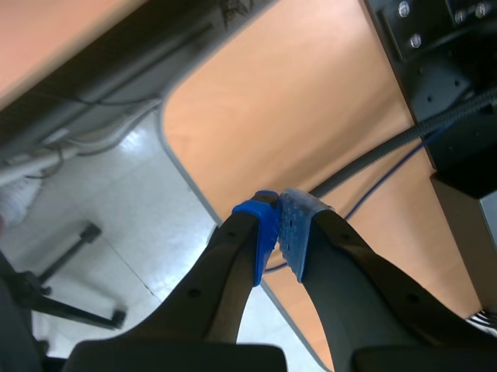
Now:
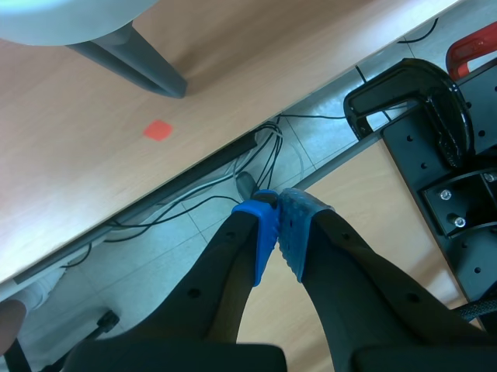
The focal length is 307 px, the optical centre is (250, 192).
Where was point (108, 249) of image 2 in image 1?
[82, 163]
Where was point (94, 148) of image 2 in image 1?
out of view
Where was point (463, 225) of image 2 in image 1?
[418, 45]
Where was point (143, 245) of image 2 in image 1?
[118, 157]
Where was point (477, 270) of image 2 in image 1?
[429, 100]
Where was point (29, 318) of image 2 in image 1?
[9, 231]
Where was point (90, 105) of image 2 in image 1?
out of view
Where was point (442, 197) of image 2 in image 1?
[400, 13]
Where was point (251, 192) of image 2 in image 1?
hidden
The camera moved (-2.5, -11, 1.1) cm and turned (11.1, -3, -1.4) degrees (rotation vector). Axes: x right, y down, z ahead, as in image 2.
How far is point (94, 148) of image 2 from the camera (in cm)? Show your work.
Same point in image 1: out of view, so can't triangulate
Depth by eye ≈ 31.7 cm
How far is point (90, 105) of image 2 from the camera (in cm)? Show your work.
Same point in image 1: out of view, so can't triangulate
Depth by eye ≈ 31.0 cm
